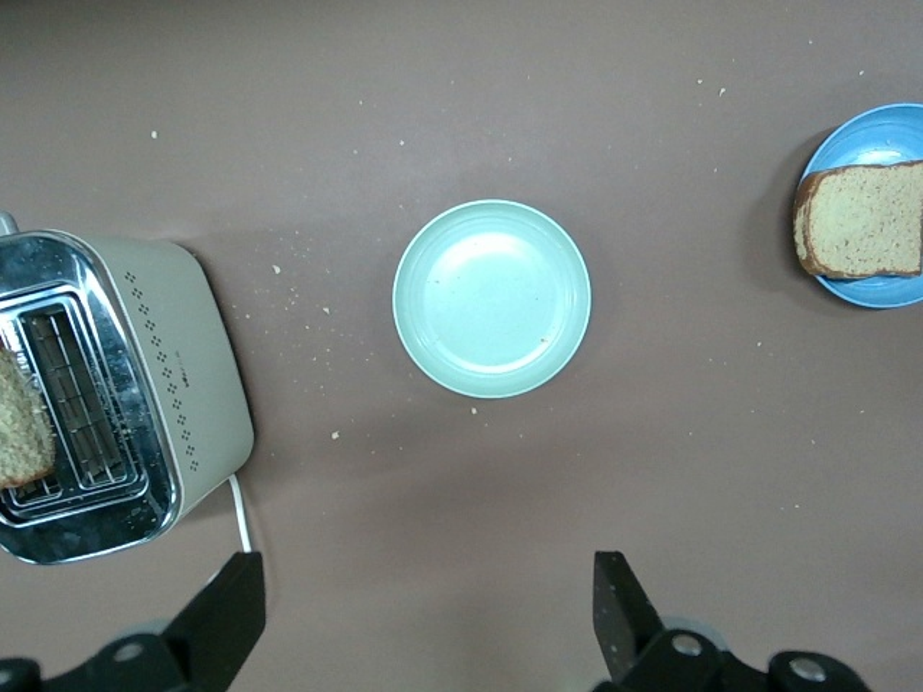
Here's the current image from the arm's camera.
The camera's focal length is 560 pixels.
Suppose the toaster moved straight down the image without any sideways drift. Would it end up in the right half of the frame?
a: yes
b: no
b: no
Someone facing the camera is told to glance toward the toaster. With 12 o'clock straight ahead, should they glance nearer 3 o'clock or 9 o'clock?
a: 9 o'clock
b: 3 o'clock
b: 3 o'clock
